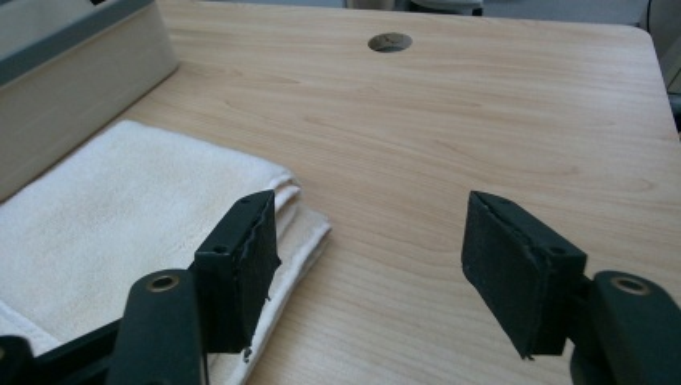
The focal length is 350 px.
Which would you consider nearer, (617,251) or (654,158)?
(617,251)

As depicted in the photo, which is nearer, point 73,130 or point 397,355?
point 397,355

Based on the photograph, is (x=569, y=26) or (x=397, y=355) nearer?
(x=397, y=355)

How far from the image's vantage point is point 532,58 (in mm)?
335

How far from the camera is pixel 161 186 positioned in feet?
0.653

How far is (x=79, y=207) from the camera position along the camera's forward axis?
7.26 inches

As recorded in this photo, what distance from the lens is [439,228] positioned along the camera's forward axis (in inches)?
8.48

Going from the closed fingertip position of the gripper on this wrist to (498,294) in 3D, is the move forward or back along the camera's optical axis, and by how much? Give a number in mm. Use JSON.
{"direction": "back", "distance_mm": 29}

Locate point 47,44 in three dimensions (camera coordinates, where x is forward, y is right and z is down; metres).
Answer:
(0.270, -0.228, -0.117)

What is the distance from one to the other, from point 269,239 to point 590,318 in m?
0.071

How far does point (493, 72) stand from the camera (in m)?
0.324

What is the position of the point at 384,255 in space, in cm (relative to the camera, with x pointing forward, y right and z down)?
(20.7, 2.7, 3.7)

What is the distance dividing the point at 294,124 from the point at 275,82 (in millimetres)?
79

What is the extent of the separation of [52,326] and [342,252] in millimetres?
140

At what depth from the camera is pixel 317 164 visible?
26.6 centimetres

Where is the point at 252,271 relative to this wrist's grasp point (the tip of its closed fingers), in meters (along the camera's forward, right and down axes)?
(-0.036, -0.028, 0.009)

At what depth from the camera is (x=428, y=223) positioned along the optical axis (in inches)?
8.61

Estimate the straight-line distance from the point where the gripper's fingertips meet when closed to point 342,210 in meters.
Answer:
0.121

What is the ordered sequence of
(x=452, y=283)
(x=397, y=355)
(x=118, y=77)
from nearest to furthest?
(x=397, y=355) < (x=452, y=283) < (x=118, y=77)

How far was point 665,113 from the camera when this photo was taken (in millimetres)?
263

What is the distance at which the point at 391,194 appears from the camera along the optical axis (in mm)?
237

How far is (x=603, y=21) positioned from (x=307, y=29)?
1671 millimetres

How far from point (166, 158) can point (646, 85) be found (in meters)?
0.374

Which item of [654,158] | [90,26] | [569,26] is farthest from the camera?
[569,26]

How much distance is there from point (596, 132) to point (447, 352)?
0.206 m

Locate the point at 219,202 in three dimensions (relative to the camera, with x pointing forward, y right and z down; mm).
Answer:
(188, -65, 5)

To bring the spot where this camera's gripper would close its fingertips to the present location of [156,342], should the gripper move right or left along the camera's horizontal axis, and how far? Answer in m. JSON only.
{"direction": "left", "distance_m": 0.036}
